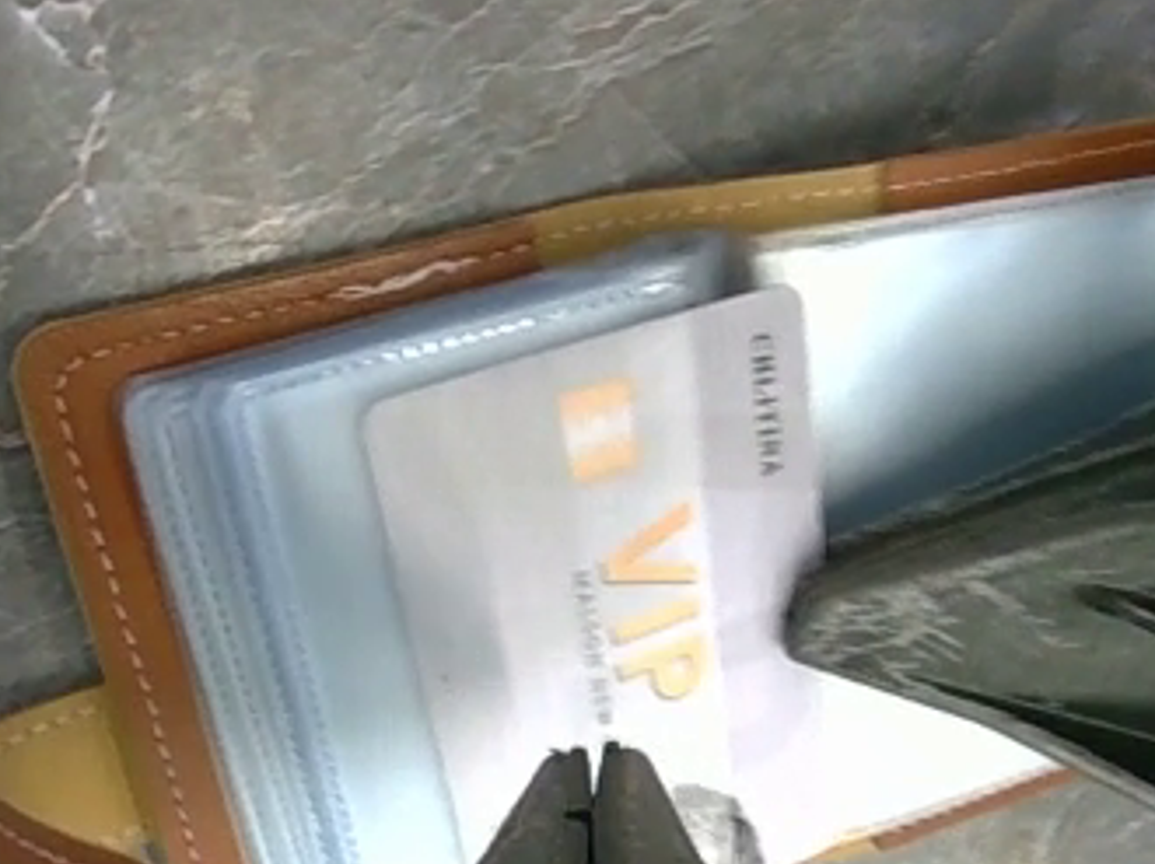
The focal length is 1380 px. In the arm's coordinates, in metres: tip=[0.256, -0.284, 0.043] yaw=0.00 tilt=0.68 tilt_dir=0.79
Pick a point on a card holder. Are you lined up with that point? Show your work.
Card holder: pixel (103, 802)
Where the gripper would land, going straight down: (512, 716)
Offset right in the picture: about -0.046 m
Offset up in the picture: about -0.004 m
Picture right, in the arm's axes = (cos(yaw), sin(yaw)) = (cos(0.00), sin(0.00)) = (1.000, 0.000)
Picture up, in the arm's axes = (-sin(yaw), cos(yaw)) = (0.000, 1.000)
Move = offset right * picture right + offset up * picture up = -0.046 * (1.000, 0.000) + (-0.004) * (0.000, 1.000) = (-0.046, -0.004) m
Target = tip + move = (0.256, -0.284) + (-0.046, -0.004) = (0.210, -0.288) m
Distance to move = sqrt((-0.046)^2 + (-0.004)^2) = 0.046 m
Lined up (within 0.02 m)? 0.046 >= 0.02, so no
